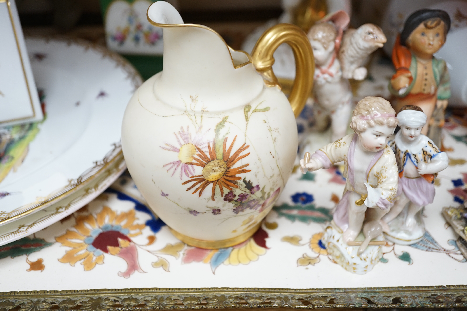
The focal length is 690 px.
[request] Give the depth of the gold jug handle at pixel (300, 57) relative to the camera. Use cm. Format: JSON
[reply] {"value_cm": 45.6}
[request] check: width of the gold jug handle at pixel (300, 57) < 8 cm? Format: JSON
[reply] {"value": true}
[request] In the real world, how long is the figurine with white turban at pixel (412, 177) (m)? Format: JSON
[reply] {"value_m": 0.087}
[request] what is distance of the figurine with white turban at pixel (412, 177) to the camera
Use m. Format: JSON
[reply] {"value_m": 0.440}
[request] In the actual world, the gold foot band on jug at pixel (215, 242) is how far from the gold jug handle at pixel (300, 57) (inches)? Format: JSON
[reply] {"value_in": 5.4}
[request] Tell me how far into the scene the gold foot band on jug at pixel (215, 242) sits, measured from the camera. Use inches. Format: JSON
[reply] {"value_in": 18.4}
